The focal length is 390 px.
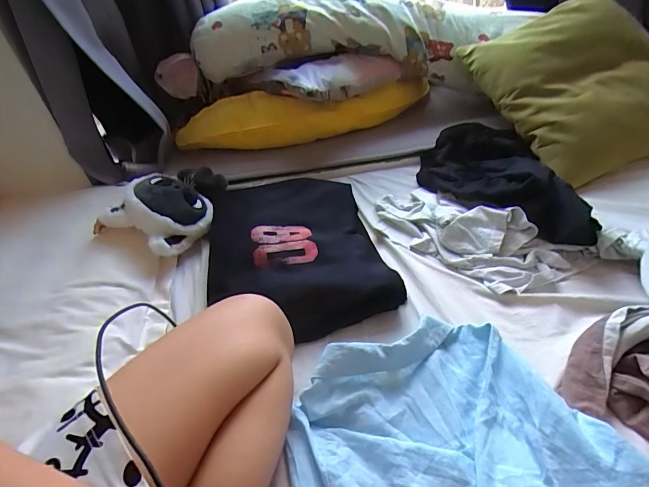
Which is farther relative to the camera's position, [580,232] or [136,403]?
[580,232]

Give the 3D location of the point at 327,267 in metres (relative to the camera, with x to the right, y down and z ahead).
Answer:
(0.005, 0.039, 0.632)

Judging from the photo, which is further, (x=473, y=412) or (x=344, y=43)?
(x=344, y=43)

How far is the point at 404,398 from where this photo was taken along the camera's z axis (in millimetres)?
476

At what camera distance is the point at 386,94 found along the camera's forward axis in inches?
39.73

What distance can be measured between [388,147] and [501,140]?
25.0 cm

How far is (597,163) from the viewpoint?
2.467 feet

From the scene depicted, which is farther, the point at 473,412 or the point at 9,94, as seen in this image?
the point at 9,94

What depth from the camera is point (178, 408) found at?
0.40 m

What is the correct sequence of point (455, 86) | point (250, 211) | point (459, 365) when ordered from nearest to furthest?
point (459, 365)
point (250, 211)
point (455, 86)

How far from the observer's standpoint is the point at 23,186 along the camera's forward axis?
936 mm

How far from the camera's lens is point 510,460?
16.29 inches

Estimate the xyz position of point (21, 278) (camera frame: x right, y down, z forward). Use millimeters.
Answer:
(-522, 59, 676)

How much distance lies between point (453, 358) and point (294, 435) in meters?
0.23

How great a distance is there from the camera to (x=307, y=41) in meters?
0.92

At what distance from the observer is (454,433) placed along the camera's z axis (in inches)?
17.28

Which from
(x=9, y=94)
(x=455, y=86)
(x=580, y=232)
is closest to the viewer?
(x=580, y=232)

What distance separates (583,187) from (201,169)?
803mm

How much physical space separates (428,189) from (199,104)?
695 mm

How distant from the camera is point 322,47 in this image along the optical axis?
3.058 ft

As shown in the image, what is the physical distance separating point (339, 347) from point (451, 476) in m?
0.18

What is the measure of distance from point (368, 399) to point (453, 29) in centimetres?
90.2

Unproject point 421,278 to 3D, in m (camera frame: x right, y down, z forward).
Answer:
(0.165, 0.059, 0.672)
